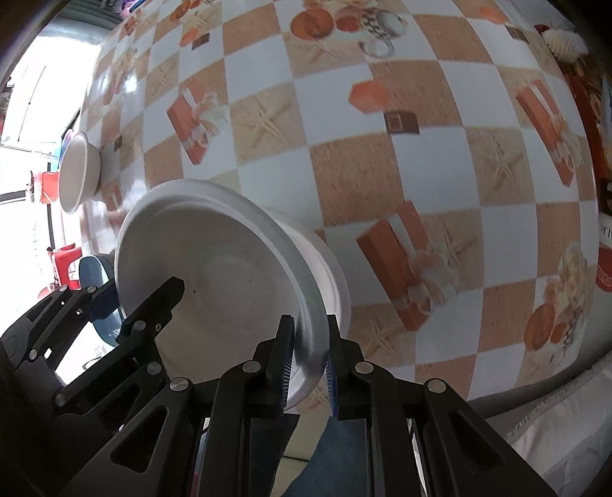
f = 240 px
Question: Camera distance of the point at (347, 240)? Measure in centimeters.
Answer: It's roughly 19.0 cm from the lens.

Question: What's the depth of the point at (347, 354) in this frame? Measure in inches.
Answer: The point at (347, 354) sits about 3.4 in away.

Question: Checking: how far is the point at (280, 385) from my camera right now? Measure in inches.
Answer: Around 2.7 in.

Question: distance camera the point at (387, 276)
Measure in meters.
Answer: 0.188 m from the camera.

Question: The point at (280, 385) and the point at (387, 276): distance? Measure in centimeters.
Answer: I get 14.3 cm.

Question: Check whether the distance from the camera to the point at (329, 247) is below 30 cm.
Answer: Yes.

